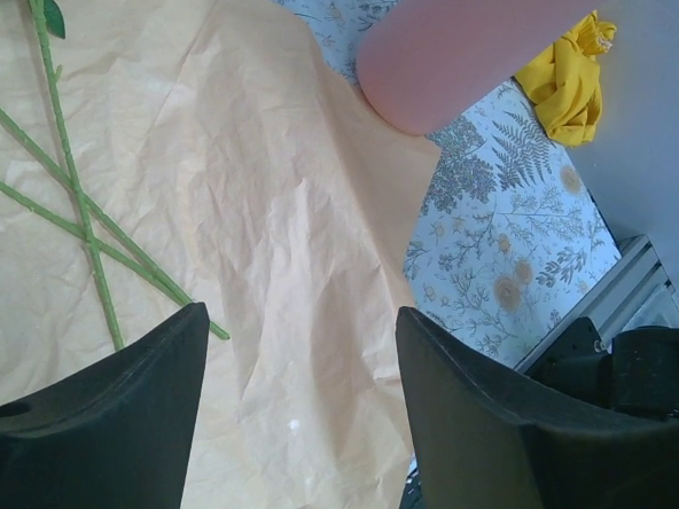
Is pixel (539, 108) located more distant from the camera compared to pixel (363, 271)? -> Yes.
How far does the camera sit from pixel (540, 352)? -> About 52.9 centimeters.
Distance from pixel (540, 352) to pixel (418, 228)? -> About 19.1 centimeters.
